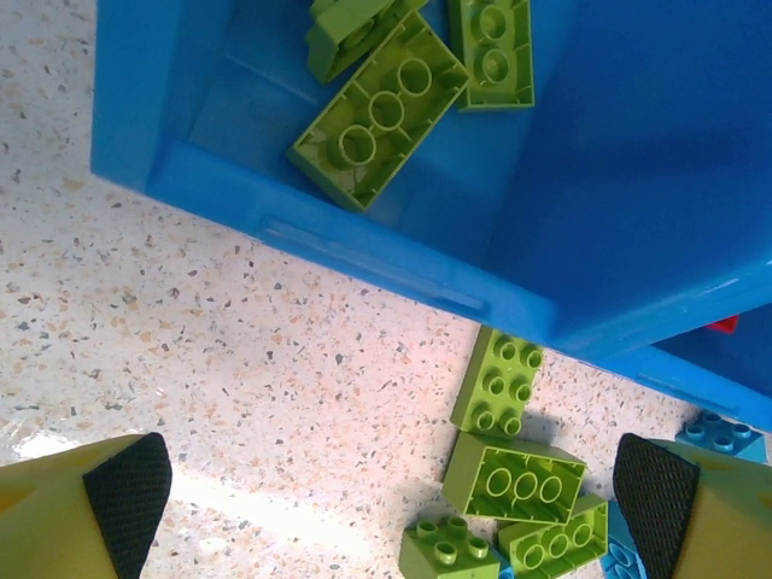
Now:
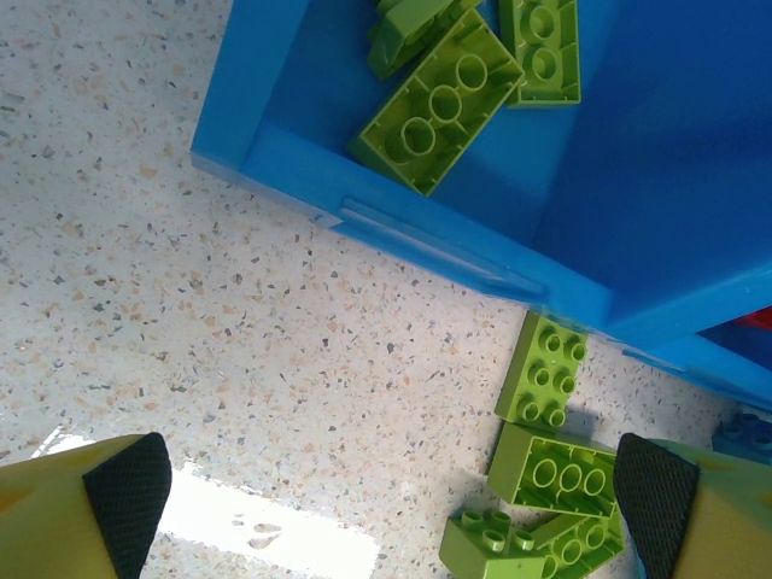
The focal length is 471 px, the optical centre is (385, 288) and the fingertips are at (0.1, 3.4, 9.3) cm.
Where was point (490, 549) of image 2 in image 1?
[441, 563]
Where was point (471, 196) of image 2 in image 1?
[420, 202]
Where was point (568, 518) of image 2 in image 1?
[523, 526]
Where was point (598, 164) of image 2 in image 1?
[551, 170]
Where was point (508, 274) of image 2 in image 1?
[445, 291]
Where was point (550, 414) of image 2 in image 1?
[505, 422]
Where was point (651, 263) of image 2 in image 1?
[595, 278]
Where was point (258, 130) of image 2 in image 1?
[161, 149]
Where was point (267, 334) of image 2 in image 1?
[207, 349]
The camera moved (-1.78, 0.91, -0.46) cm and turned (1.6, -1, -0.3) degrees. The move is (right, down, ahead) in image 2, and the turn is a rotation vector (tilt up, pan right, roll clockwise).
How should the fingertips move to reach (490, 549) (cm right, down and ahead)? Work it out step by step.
Match in image 1: (441, 563)
Lens distortion: small
Corrected for the turn = (441, 563) rotated by (-1.6, 1, 0.3) degrees = (449, 582)
Disparity in x = 449 - 490 = -41 px
Pixels from centre = 449 - 385 = 64 px
Depth = (focal length * move right - pixels from centre * move ahead) / disparity = (471 * (-1.78) - 64 * (-0.46)) / (-41) = (-838.38 - (-29.44)) / (-41) = -808.94 / (-41) = 19.7 cm
Right of the camera = (x - centre x) * depth / focal length = (490 - 385) * 19.7 / 471 = 4.4 cm
Down from the camera = (y - centre y) * depth / focal length = (549 - 288) * 19.7 / 471 = 10.9 cm
From the fingertips = (right, down, depth) - fingertips = (4.4, 10.9, 19.7) - (0.1, 3.4, 9.3) = (4.3, 7.5, 10.4) cm
Between the fingers? no
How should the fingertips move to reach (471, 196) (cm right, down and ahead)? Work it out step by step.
Match in image 1: (420, 202)
Lens distortion: small
Corrected for the turn = (420, 202) rotated by (-1.6, 1, 0.3) degrees = (429, 216)
Disparity in x = 429 - 471 = -42 px
Pixels from centre = 429 - 385 = 44 px
Depth = (focal length * move right - pixels from centre * move ahead) / disparity = (471 * (-1.78) - 44 * (-0.46)) / (-42) = (-838.38 - (-20.24)) / (-42) = -818.14 / (-42) = 19.5 cm
Right of the camera = (x - centre x) * depth / focal length = (471 - 385) * 19.5 / 471 = 3.6 cm
Down from the camera = (y - centre y) * depth / focal length = (196 - 288) * 19.5 / 471 = -3.8 cm
From the fingertips = (right, down, depth) - fingertips = (3.6, -3.8, 19.5) - (0.1, 3.4, 9.3) = (3.5, -7.2, 10.2) cm
Between the fingers? no
